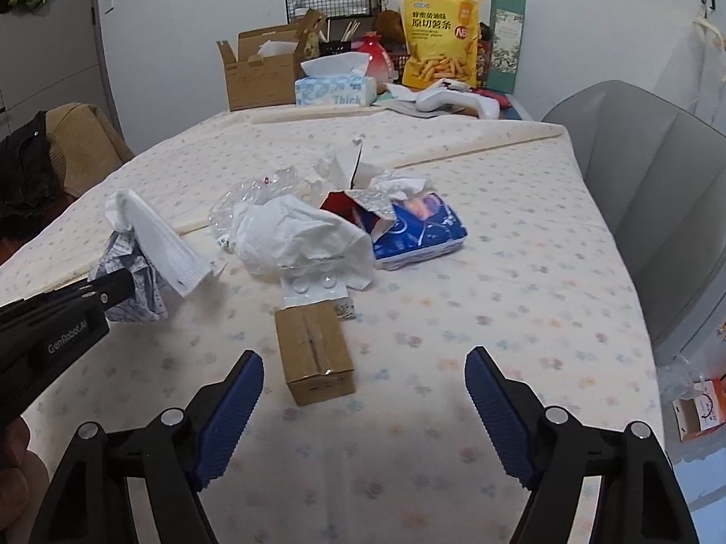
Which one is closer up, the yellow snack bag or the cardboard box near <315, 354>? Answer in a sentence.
Looking at the yellow snack bag and the cardboard box near <315, 354>, the camera sits closer to the cardboard box.
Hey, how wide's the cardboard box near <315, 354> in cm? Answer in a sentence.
The width across the cardboard box near <315, 354> works out to 3.1 centimeters.
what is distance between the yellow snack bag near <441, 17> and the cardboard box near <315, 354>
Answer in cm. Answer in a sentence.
The straight-line distance between the yellow snack bag near <441, 17> and the cardboard box near <315, 354> is 80.9 centimeters.
